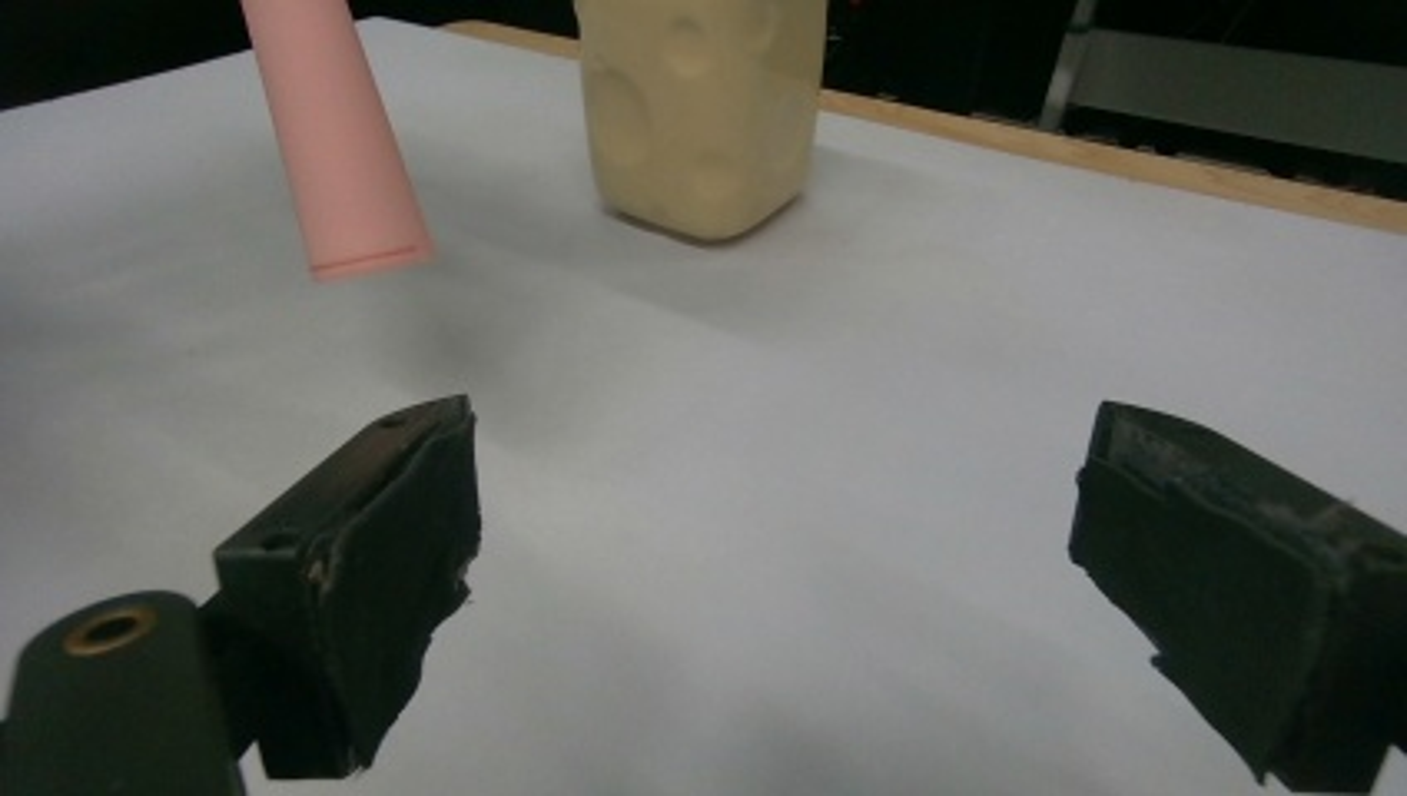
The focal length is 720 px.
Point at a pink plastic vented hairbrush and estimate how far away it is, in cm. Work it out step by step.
Position in the image: (353, 194)
Endpoints: (281, 144), (387, 116)
Span in the image = sqrt((387 - 281)^2 + (144 - 116)^2) = 110 px
True span: about 2.6 cm
Depth = focal length * true span / span in the image = 720 * 2.6 / 110 = 17.0 cm
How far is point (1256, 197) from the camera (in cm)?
38.9
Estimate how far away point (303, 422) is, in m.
0.230
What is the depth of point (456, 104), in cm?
45.1
